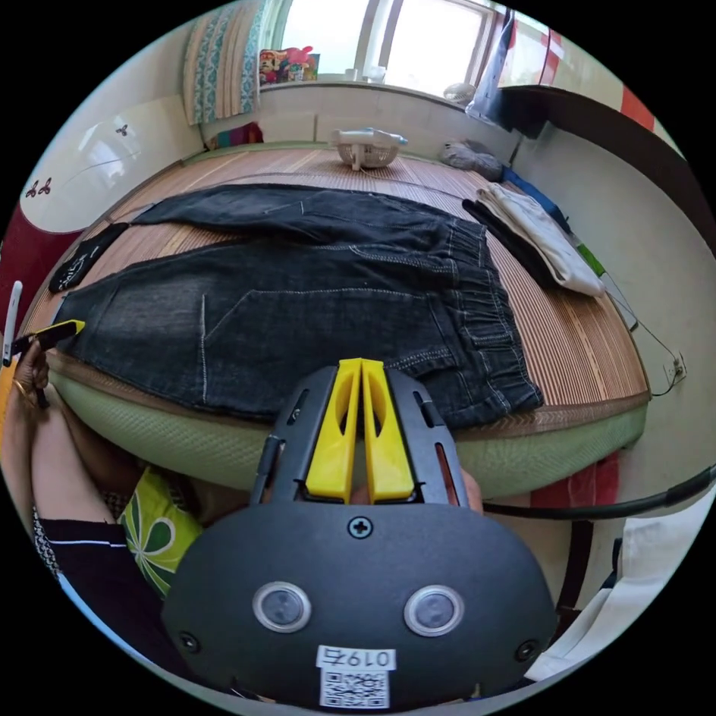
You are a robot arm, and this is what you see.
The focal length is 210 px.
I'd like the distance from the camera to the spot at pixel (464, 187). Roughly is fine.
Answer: Around 71 cm.
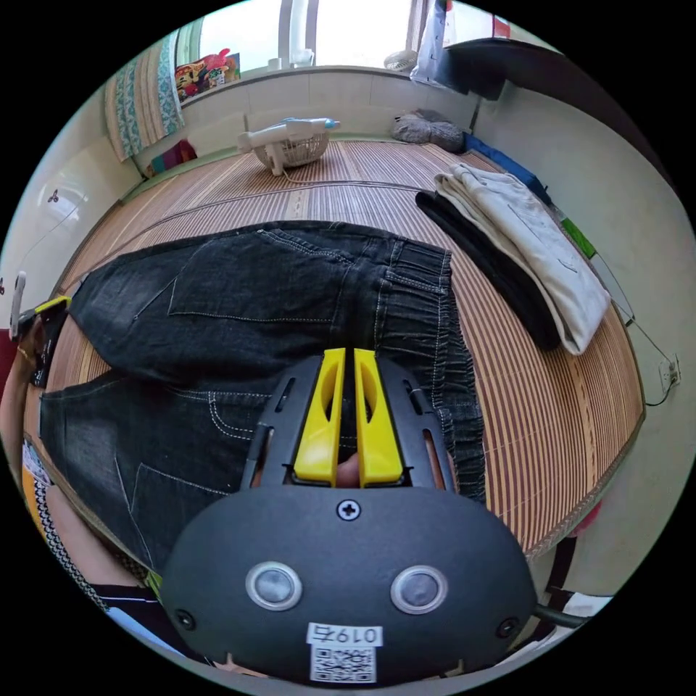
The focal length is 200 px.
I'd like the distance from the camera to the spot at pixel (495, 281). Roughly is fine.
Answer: Around 26 cm.
